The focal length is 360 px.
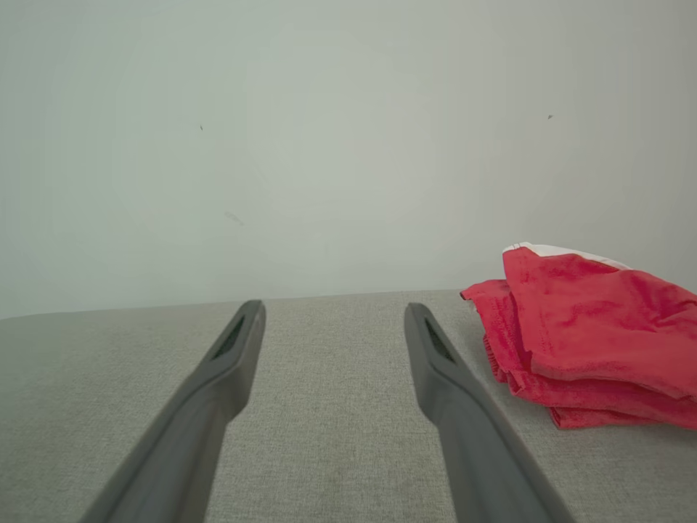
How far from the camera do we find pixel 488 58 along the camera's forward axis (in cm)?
56.2

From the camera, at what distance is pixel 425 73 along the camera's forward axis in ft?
1.89

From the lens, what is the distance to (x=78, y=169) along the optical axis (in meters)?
0.67

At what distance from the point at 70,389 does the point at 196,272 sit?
0.36m

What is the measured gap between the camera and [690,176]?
1.901 ft

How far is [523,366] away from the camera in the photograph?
0.26 m

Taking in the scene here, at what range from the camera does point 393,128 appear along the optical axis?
60.4 centimetres

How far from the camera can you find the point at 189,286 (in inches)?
28.42

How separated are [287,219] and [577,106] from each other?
0.50m

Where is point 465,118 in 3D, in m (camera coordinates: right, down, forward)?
(0.185, -0.227, 0.589)

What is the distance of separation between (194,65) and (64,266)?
0.50 m

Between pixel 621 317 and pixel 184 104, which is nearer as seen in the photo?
pixel 621 317

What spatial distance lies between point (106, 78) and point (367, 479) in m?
0.74

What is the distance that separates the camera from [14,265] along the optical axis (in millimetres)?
749

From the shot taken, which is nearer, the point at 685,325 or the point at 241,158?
the point at 685,325

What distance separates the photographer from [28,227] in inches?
28.24

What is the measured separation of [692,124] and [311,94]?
1.955ft

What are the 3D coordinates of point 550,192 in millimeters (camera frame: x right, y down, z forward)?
(335, -115, 609)

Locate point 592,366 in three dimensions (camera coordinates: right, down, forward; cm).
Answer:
(15.3, 6.6, 22.1)

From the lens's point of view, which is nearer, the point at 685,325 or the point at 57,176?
the point at 685,325

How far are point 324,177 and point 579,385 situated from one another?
0.50 meters
